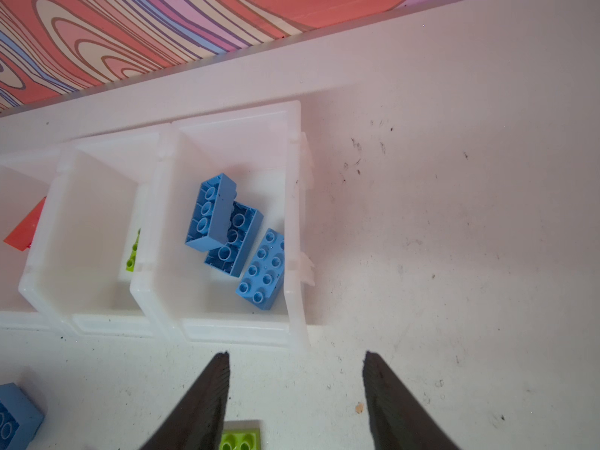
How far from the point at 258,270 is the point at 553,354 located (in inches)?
8.98

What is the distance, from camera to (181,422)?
2.43 inches

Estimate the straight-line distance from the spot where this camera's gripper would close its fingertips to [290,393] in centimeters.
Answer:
14.8

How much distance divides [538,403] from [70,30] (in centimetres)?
64.8

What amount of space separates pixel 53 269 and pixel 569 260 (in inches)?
16.97

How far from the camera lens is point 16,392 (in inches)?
10.45

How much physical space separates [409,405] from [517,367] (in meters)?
0.184

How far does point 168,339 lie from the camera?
0.213 meters

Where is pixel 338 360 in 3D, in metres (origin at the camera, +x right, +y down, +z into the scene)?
(0.032, 0.108, 0.215)

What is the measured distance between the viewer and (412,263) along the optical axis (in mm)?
223

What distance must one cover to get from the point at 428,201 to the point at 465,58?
0.516 feet

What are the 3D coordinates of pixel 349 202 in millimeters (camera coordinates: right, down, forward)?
(48, -21, 252)

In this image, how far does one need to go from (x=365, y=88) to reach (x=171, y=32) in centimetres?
29.1

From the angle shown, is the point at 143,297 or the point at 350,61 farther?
the point at 350,61

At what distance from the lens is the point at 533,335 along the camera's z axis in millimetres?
192

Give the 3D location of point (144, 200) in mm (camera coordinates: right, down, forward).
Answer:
(-194, -29, 307)

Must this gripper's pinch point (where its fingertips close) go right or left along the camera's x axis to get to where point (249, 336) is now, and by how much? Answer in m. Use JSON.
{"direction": "left", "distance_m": 0.037}

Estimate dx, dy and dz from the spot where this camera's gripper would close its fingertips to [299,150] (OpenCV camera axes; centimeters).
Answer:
(0.3, -10.2, 9.5)

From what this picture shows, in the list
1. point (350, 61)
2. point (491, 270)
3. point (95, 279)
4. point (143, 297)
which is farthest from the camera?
point (350, 61)

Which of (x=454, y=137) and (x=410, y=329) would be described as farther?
(x=454, y=137)

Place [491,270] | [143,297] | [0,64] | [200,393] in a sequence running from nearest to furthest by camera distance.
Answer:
[200,393], [143,297], [491,270], [0,64]

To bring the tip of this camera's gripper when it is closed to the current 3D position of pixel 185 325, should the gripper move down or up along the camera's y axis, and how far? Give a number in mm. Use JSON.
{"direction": "down", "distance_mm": 27}

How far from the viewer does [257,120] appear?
8.20 inches

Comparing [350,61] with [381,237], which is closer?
[381,237]

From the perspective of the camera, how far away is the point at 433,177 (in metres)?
0.241

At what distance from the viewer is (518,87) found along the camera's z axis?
0.812 feet

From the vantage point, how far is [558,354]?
18.6 centimetres
